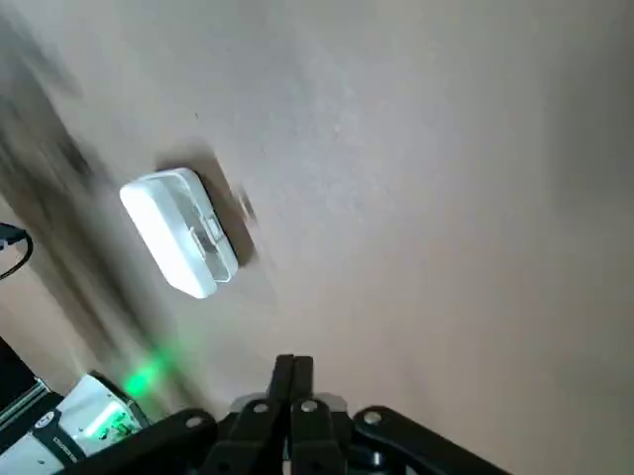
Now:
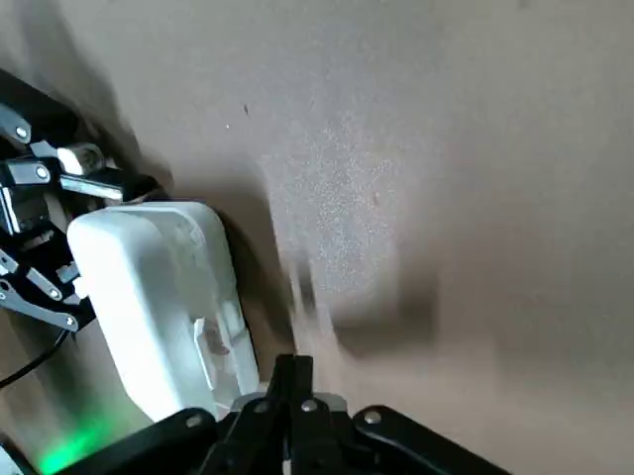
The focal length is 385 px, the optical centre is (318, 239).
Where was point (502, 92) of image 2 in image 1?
[291, 97]
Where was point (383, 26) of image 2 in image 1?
[241, 73]
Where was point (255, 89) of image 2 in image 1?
[196, 106]
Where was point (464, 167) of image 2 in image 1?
[289, 131]
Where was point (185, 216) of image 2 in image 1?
[179, 176]
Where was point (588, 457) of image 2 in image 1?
[378, 255]
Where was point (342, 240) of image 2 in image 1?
[254, 174]
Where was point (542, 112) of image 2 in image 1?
[307, 104]
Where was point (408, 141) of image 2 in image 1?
[265, 122]
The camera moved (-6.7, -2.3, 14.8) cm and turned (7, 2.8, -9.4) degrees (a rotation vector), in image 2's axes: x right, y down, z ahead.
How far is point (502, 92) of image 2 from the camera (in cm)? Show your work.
Same point in image 1: (291, 97)
Lens distortion: small
Without the rotation = (291, 97) rotated by (-7, -2.8, 9.4) degrees = (292, 144)
Disparity in x = 292 − 502 = -210 px
Pixels from centre = 292 − 318 = -26 px
Depth = (focal length × move right − pixels from centre × move ahead) / disparity = (385 × (-6.7) − (-26) × 14.8) / (-210) = (-2579.5 − (-384.8)) / (-210) = -2194.7 / (-210) = 10.5 cm
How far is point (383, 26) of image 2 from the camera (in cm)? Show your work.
Same point in image 1: (241, 73)
Lens distortion: small
Without the rotation = (241, 73) rotated by (-7, -2.8, 9.4) degrees = (249, 114)
Disparity in x = 249 − 383 = -134 px
Pixels from centre = 249 − 318 = -69 px
Depth = (focal length × move right − pixels from centre × move ahead) / disparity = (385 × (-6.7) − (-69) × 14.8) / (-134) = (-2579.5 − (-1021.2)) / (-134) = -1558.3 / (-134) = 11.6 cm
